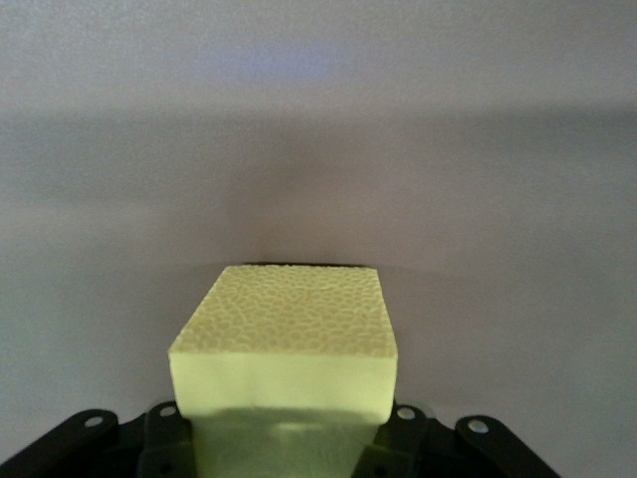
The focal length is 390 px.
Would you say the point at (249, 90) sits under 30 cm away from the camera? True or false?
True

Of the point at (324, 149) and the point at (580, 305), which sits deeper in the scene?
point at (580, 305)

I want to know how far the point at (442, 64) is from the camera. I need it in cm. Number only.
12.1

Please identify which of the point at (610, 218) and the point at (485, 49) is nearest the camera.
point at (485, 49)

How far is it from the point at (610, 218) over to the point at (485, 49) (cm)? Number only.
7.9

Report the depth value at the point at (343, 89). I need it in cm. Number only.
12.5

